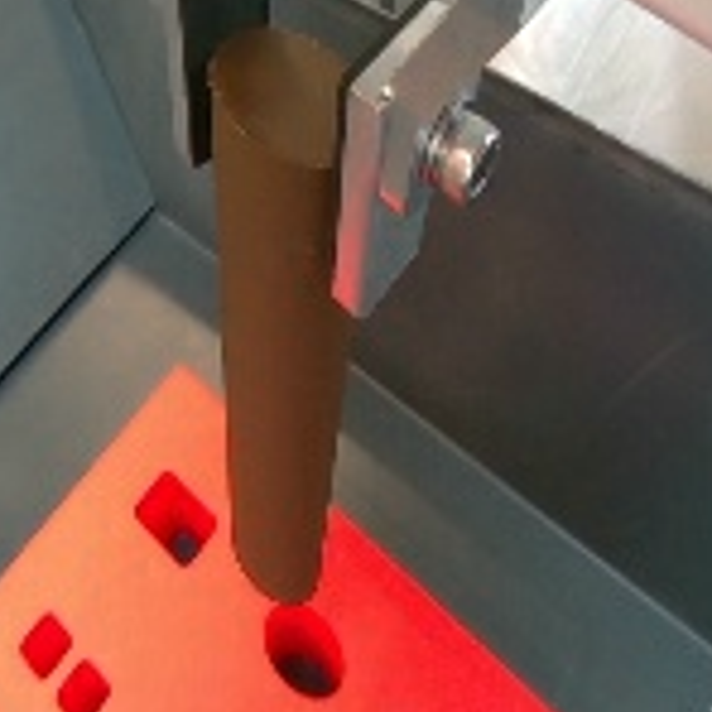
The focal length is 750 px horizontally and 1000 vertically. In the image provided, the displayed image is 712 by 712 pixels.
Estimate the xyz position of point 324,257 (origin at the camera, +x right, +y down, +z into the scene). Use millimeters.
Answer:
(-6, -14, 147)

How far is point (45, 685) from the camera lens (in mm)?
300

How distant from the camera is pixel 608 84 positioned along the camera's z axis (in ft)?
1.50

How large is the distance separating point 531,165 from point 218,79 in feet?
0.75

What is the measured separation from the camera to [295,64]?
142 mm

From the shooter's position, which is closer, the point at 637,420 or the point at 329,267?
the point at 329,267

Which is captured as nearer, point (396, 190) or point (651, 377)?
point (396, 190)

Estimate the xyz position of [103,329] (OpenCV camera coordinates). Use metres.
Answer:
(-0.154, -0.012, 0.443)

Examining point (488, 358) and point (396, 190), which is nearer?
point (396, 190)

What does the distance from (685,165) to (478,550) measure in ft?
0.67

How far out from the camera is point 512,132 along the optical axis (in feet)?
1.11

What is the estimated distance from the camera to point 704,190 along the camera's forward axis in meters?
0.31

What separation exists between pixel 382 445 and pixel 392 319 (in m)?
0.05

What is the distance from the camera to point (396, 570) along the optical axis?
333 millimetres

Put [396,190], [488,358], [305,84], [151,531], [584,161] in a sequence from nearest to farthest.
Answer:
[396,190] < [305,84] < [584,161] < [151,531] < [488,358]

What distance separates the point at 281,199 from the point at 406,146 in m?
0.03

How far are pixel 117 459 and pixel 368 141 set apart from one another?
26.7 cm

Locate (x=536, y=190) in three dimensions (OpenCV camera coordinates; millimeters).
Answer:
(78, -55, 343)

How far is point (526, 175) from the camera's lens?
342 millimetres

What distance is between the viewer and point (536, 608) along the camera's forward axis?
38.1 centimetres

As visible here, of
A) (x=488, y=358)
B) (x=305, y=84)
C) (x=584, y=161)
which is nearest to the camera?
(x=305, y=84)

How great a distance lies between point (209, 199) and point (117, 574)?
0.19 meters

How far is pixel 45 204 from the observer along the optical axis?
44.2 centimetres
